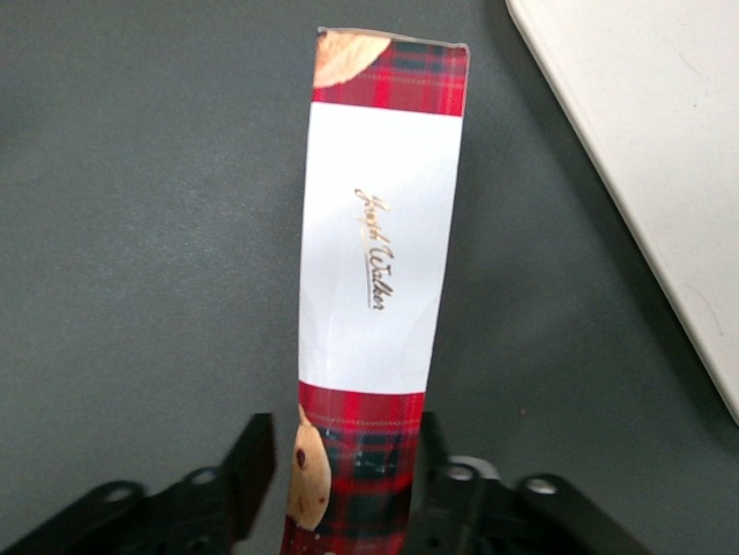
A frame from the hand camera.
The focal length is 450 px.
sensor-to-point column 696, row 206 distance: 0.193 m
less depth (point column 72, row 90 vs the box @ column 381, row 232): the box @ column 381, row 232
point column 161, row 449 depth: 0.208 m
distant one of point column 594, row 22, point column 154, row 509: point column 594, row 22
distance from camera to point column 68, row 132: 0.197 m
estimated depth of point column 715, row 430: 0.205 m
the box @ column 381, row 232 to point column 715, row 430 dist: 0.198 m
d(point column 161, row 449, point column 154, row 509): 0.112 m
